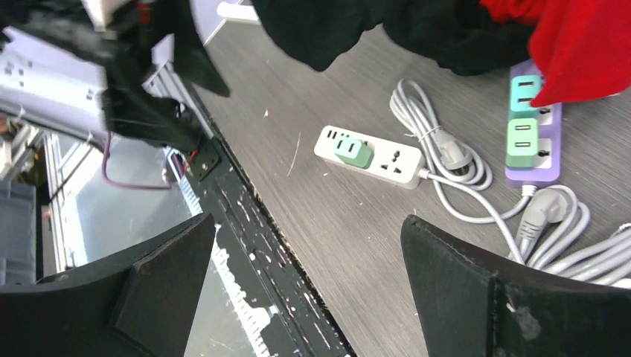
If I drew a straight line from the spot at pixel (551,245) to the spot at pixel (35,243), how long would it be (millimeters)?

1294 millimeters

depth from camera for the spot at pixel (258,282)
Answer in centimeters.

50.9 centimeters

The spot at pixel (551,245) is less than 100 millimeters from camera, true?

no

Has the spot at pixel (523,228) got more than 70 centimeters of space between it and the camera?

no

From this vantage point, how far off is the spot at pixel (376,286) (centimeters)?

41.8 centimeters

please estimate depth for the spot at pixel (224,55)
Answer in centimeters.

73.4 centimeters

